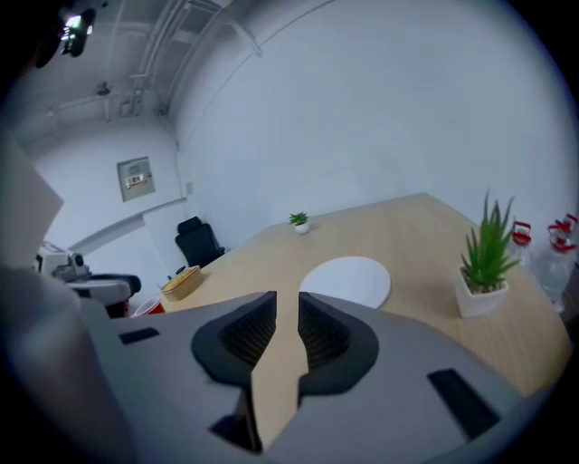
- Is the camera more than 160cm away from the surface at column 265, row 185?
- no
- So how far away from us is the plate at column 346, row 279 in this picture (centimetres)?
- 22.8cm
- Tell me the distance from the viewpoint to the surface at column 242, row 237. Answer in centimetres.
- 141.1cm
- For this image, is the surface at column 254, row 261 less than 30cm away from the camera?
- no
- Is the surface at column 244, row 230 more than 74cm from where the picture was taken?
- yes
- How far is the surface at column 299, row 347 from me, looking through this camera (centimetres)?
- 14.3cm
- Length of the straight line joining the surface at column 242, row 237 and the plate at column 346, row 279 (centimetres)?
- 132.1cm
